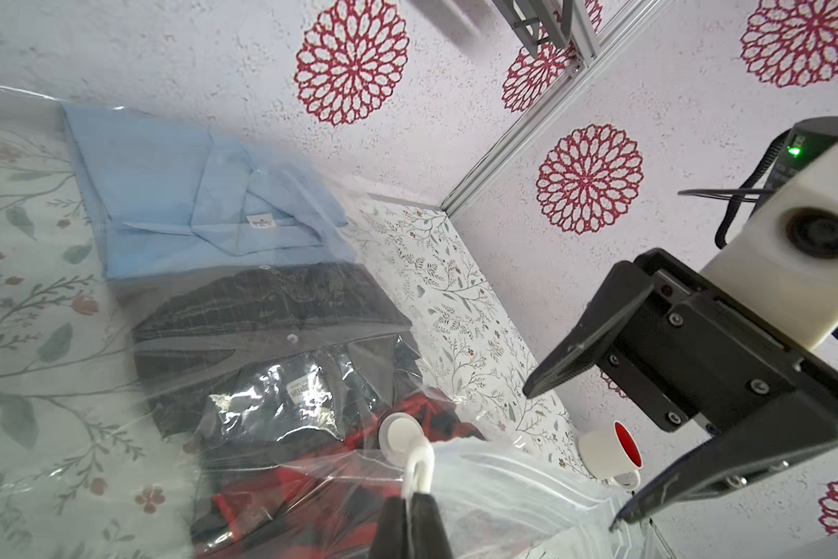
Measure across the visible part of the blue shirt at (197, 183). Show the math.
Physical size: about 29.0 cm
Edges: (82, 193), (317, 174)
Size in pixels = sqrt((317 - 82)^2 + (193 - 174)^2) = 236 px
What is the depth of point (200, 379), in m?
0.295
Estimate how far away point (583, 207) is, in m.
0.764
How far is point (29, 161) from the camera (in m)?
0.297
